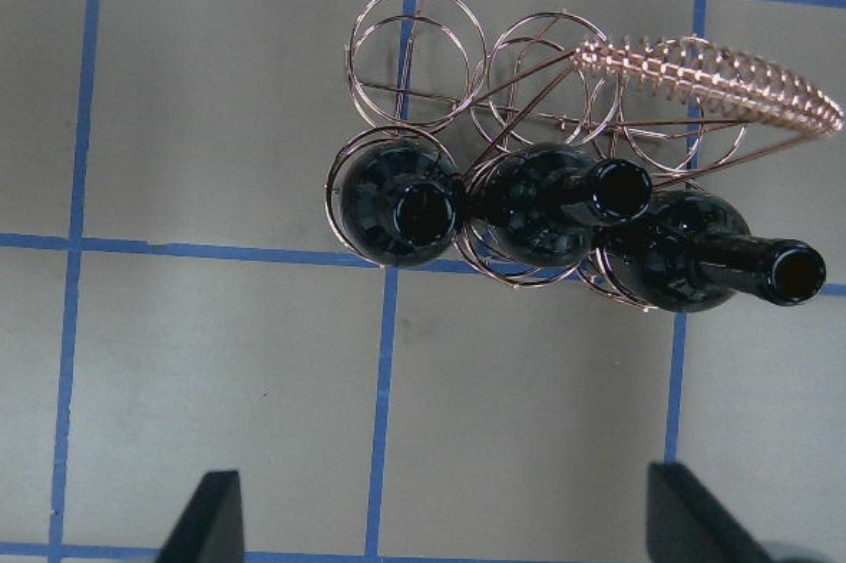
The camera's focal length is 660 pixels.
To approach the coil handle located at (709, 80) from its side facing away from the gripper, should you come in from the left or right, in the camera's view?
right
To tow the coil handle located at (709, 80) farther from the bottles located at (558, 199), which way should the robot drag it, right or left?
right
Suppose a grasp at the current spot misses the bottles located at (558, 199). Seen from the camera, which side of the empty grasp is the bottles located at (558, 199) on, right or left?
right
